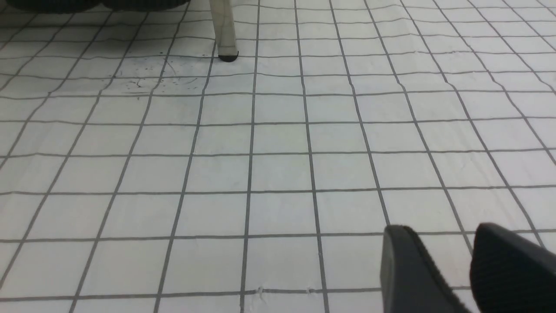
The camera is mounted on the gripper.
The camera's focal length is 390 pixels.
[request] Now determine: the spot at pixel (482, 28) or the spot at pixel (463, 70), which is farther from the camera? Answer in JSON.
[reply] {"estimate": "spot at pixel (482, 28)"}
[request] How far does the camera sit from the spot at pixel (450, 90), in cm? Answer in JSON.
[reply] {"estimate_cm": 37.1}
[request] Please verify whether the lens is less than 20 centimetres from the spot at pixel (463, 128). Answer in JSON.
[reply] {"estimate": false}
